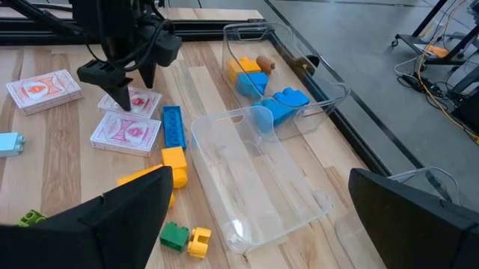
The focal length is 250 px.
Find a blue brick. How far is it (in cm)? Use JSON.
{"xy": [175, 139], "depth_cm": 41.3}
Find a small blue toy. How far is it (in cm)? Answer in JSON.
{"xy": [12, 139], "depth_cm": 34.9}
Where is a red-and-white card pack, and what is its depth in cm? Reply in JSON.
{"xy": [46, 90], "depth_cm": 41.3}
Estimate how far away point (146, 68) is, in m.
0.450
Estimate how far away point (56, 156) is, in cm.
36.4
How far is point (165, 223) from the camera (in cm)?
33.7
